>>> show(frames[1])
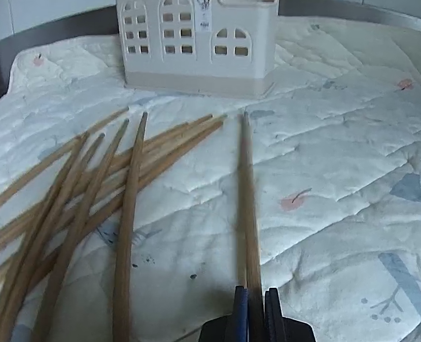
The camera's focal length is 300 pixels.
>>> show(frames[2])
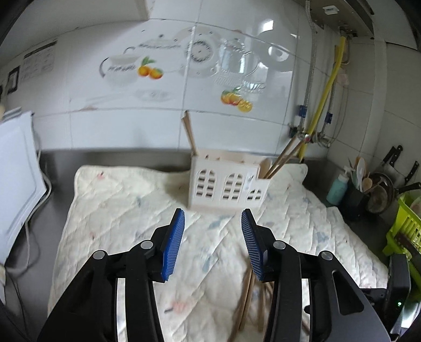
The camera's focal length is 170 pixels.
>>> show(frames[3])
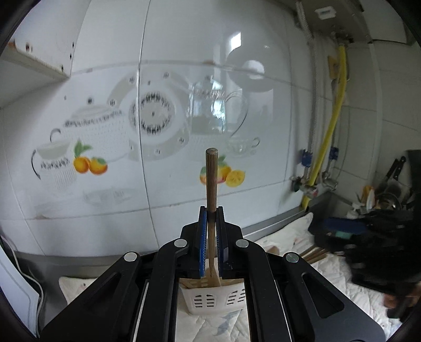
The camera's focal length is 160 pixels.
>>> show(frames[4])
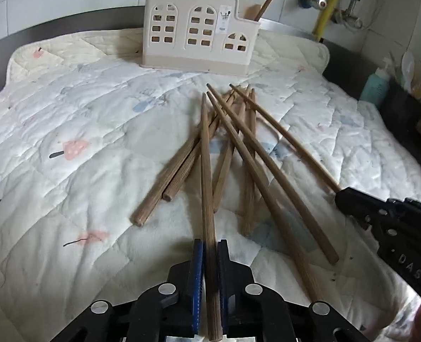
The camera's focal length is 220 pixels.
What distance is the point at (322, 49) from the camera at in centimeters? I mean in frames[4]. The camera sees the point at (322, 49) at a depth of 46.3 cm.
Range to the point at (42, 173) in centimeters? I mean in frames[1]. The point at (42, 173) lies at roughly 23.3 cm from the camera.
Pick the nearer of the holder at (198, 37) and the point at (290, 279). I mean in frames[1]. Of the holder at (198, 37) and the point at (290, 279), the one in front from the camera's view is the point at (290, 279).
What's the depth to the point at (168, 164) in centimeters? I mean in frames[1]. The point at (168, 164) appears at a camera distance of 22.1 cm.
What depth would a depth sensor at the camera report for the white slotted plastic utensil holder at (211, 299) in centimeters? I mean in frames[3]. From where the picture was taken, the white slotted plastic utensil holder at (211, 299) is about 21.7 cm away.
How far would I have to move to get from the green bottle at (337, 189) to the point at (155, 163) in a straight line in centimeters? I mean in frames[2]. Going straight from the green bottle at (337, 189) to the point at (155, 163) covers 63.9 cm.
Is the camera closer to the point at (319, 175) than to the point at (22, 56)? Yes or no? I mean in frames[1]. yes
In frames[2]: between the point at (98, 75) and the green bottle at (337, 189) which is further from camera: Out of the point at (98, 75) and the green bottle at (337, 189), the one further from the camera is the green bottle at (337, 189).
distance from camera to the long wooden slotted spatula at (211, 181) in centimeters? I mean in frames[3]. Seen from the camera, the long wooden slotted spatula at (211, 181) lies at a depth of 10.4 cm.
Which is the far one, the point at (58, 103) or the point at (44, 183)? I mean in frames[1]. Comparing the point at (44, 183) and the point at (58, 103), the more distant object is the point at (58, 103).
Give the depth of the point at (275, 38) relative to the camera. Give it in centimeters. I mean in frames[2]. Judging by eye, the point at (275, 38) is 35.6 cm from the camera.
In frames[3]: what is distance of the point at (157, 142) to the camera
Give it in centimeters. The depth of the point at (157, 142) is 24.7 cm.
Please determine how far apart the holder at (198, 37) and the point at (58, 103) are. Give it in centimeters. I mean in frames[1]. Between the holder at (198, 37) and the point at (58, 103), the distance is 21.2 cm.
